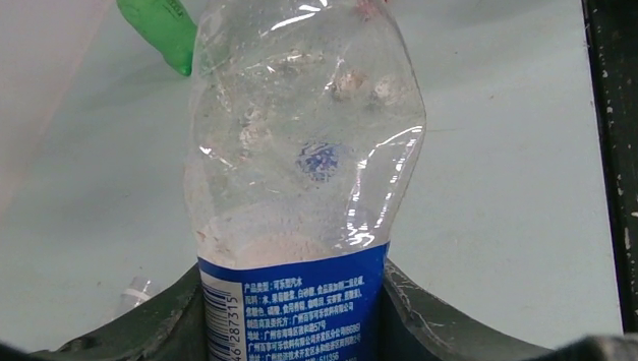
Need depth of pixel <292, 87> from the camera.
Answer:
9.7 centimeters.
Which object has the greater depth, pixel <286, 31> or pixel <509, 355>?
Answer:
Pixel <286, 31>.
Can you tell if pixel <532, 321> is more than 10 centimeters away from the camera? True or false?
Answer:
True.
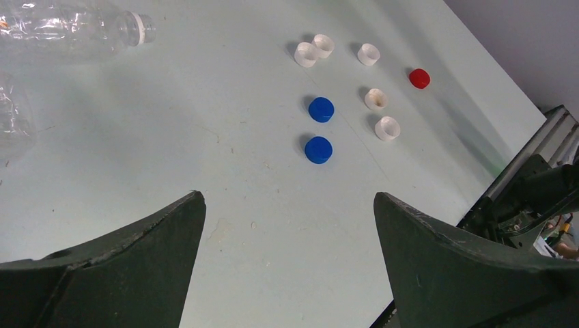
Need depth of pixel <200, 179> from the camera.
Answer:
27.9 centimeters.
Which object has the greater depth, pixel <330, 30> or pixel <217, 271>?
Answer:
Pixel <330, 30>.
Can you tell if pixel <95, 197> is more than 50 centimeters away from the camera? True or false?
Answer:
False.
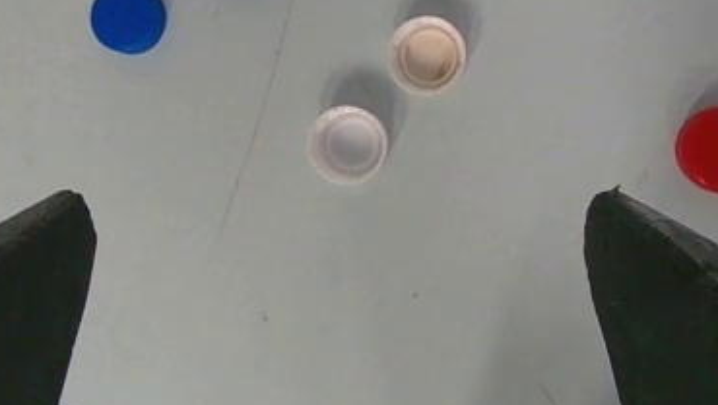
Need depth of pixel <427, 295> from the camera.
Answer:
34.1 centimeters.
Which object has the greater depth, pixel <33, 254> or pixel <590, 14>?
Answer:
Pixel <590, 14>.
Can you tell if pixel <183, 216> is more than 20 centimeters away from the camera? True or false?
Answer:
True.
